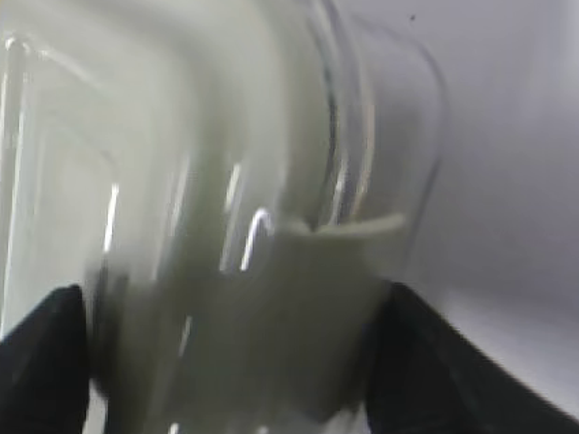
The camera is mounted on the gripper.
Q1. I want to know how far the surface at <400, 88> is from the camera.
A: 8 in
B: 5 in
C: 12 in
D: 4 in
A1. B

Q2. which is nearer, the surface at <445, 182> or the surface at <190, 176>
A: the surface at <445, 182>
B: the surface at <190, 176>
A2. B

Q3. Report the depth value at the surface at <55, 184>.
A: 3 in
B: 5 in
A3. B

Q4. In this picture, how far from the camera is the surface at <104, 373>?
A: 4 in
B: 2 in
A4. A

Q5. Depth reading at the surface at <301, 229>?
A5. 3 in.

Q6. How far is the surface at <104, 373> from the surface at <400, 88>?
A: 2 in
B: 3 in
A6. B

Q7. From the camera, how far is the surface at <303, 277>?
A: 12 in
B: 4 in
C: 2 in
D: 6 in
A7. B

